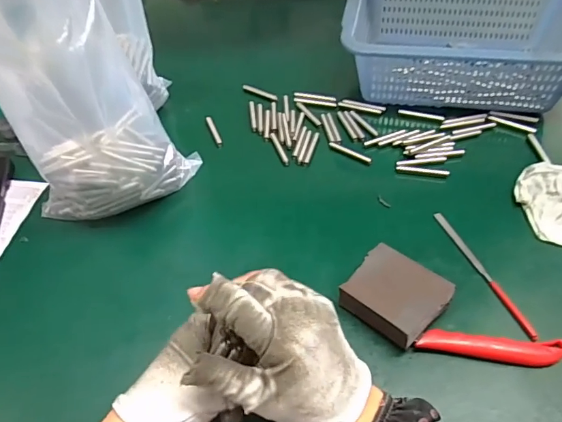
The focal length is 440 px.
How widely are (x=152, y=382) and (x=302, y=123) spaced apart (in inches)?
15.77

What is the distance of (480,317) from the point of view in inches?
15.08

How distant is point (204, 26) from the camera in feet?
3.068

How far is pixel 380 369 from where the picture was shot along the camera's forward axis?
35.4 centimetres

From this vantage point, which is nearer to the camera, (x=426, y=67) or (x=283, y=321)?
(x=283, y=321)

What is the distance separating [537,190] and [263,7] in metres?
0.690

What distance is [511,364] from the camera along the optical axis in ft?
1.130

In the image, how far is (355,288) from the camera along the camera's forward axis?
37.6 cm

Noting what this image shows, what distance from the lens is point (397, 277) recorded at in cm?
37.4

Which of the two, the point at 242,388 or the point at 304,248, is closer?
the point at 242,388

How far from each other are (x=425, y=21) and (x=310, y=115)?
26.9cm

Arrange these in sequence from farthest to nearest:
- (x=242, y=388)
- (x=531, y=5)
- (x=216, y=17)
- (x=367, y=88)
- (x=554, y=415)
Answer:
1. (x=216, y=17)
2. (x=531, y=5)
3. (x=367, y=88)
4. (x=554, y=415)
5. (x=242, y=388)

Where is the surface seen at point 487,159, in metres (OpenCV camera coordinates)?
(0.246, -0.059, 0.524)

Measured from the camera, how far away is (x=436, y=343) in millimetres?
356

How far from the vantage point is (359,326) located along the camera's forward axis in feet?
1.256

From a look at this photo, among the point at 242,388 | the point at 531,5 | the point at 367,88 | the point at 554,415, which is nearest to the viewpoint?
the point at 242,388

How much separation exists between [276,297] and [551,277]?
0.297m

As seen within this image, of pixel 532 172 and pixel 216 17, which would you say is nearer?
pixel 532 172

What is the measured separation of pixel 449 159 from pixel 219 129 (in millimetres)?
293

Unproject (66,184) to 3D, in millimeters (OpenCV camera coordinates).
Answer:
(-220, -25, 466)

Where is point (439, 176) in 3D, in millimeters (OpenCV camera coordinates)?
(184, -38, 511)

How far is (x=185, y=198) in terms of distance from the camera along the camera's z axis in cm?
53.2
